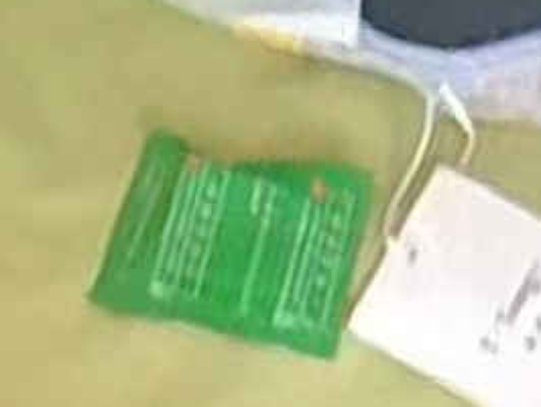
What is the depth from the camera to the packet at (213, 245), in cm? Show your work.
Opposite edges: (114, 218), (354, 272)
Actual span across the view ≈ 8.3 cm
Span in the image = √((354 - 114)² + (272 - 218)²) = 246 px
Focal length ≈ 1520 px
Depth = focal length · actual span / span in the image = 1520 · 8.3 / 246 = 51.3 cm
